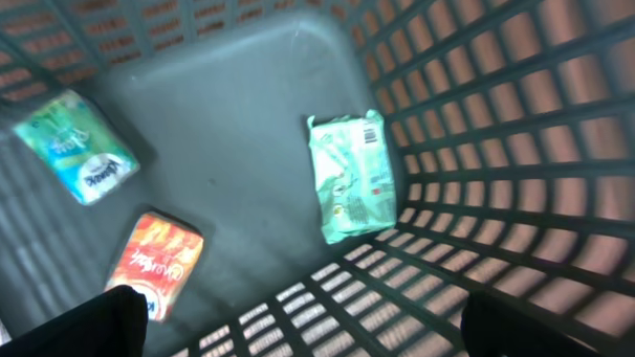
remaining TCP advance to the mint-green packet @ (65,132) in millimeters?
Roughly 168 mm.
Say how far the tool tip is from the pale green packet @ (347,140). Measure in millimeters.
Roughly 239 mm.
teleop check: sideways distance from claw to the mint-green packet @ (65,132) in millimeters?
172 mm left.
